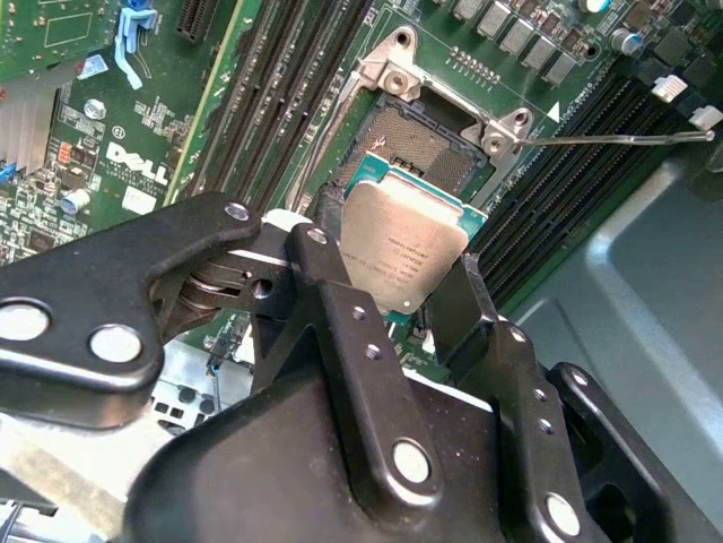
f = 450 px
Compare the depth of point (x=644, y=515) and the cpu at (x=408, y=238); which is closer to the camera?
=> point (x=644, y=515)
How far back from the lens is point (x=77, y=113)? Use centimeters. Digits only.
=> 17.9
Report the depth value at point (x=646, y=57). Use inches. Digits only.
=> 6.1
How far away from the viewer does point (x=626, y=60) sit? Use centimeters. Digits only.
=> 16.0
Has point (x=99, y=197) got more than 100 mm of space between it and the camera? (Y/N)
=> Y
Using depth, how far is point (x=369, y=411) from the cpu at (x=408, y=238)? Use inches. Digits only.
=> 3.4
